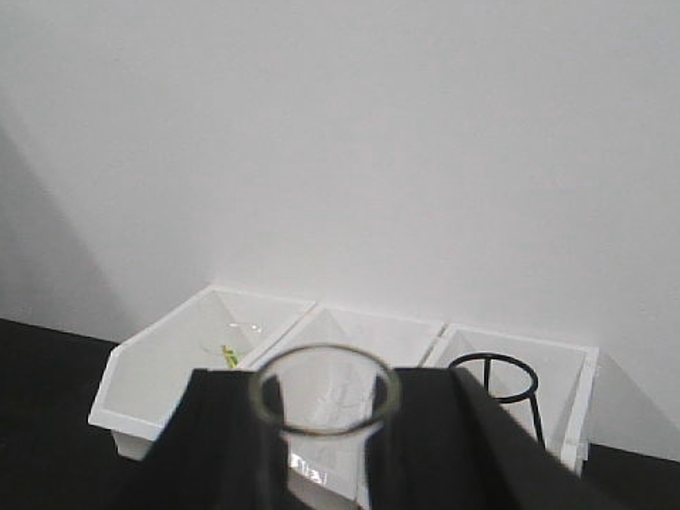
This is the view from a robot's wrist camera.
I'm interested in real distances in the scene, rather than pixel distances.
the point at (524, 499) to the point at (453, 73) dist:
0.66 m.
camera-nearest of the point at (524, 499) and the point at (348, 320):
The point at (524, 499).
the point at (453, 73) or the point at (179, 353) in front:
The point at (453, 73).
